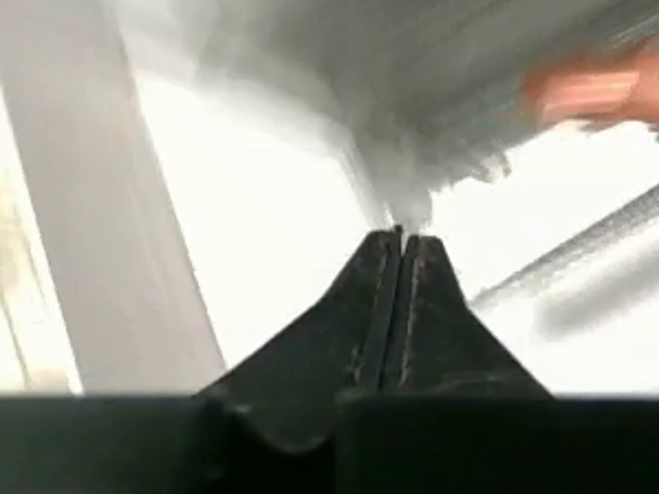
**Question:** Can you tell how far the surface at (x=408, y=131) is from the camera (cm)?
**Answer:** Approximately 35.4 centimeters.

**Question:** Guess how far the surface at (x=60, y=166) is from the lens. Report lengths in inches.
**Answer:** 13.4 inches from the camera.

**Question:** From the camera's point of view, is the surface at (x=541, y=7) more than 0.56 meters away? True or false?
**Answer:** False.

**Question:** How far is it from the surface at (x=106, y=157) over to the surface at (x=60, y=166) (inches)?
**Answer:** Estimated: 1.2 inches.

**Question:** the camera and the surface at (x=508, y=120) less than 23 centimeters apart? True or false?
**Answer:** False.

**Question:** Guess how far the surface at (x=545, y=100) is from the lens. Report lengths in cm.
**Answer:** 27.1 centimeters from the camera.

